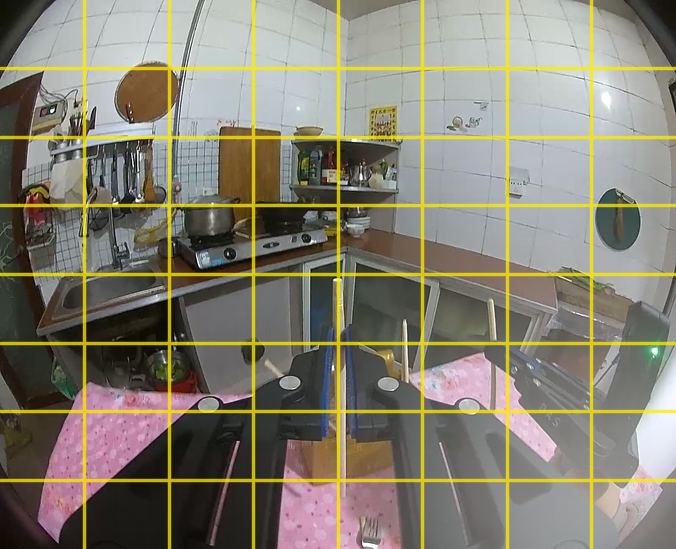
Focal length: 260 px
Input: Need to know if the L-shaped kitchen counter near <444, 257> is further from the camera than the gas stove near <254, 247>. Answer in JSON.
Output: {"estimate": true}
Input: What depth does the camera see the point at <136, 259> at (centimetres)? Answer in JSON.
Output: {"estimate_cm": 105.6}
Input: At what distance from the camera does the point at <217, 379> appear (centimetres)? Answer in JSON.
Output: {"estimate_cm": 106.5}
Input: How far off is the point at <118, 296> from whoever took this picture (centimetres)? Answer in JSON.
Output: {"estimate_cm": 69.6}
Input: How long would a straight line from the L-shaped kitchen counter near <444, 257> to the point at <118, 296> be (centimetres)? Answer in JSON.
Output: {"estimate_cm": 151.6}
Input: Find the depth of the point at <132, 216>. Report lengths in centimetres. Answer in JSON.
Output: {"estimate_cm": 99.2}
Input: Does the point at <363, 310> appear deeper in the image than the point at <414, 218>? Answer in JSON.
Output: {"estimate": false}
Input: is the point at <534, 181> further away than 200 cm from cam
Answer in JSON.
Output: {"estimate": false}
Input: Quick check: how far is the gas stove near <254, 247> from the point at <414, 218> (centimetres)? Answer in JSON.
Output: {"estimate_cm": 113.5}
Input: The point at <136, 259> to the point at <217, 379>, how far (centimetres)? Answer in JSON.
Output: {"estimate_cm": 74.5}
